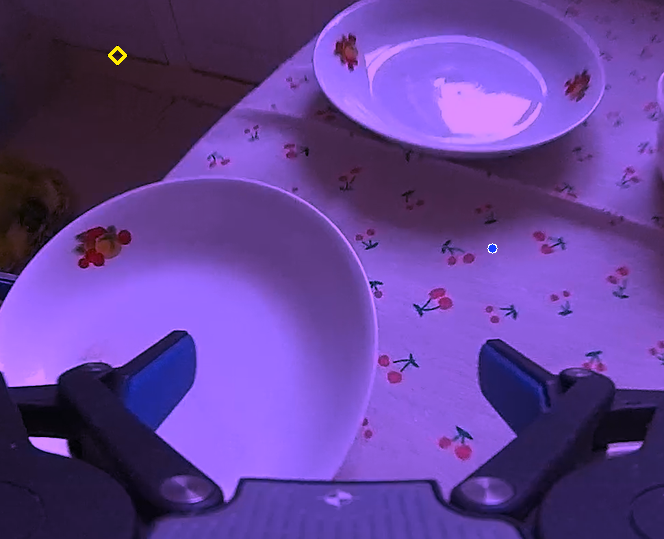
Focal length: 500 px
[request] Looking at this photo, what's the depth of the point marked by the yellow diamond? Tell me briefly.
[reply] 48.3 in from the camera.
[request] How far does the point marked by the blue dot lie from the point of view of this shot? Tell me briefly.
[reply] It's 9.4 in away.
